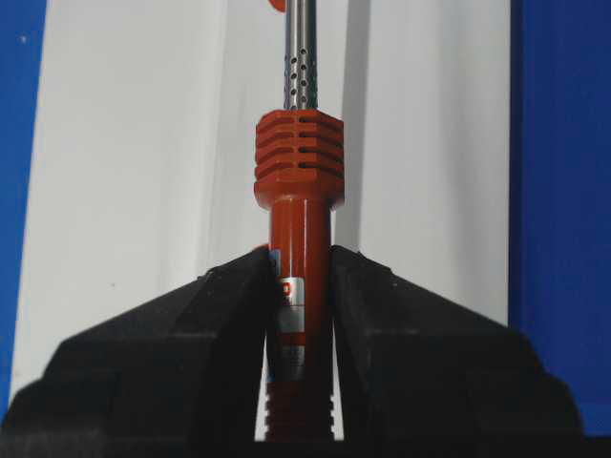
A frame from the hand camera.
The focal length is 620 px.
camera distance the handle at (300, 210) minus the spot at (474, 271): -14.5 cm.
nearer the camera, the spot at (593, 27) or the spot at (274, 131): The spot at (274, 131).
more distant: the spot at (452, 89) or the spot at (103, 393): The spot at (452, 89).
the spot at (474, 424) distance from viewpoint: 7.0 cm.
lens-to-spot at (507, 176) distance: 30.8 cm.
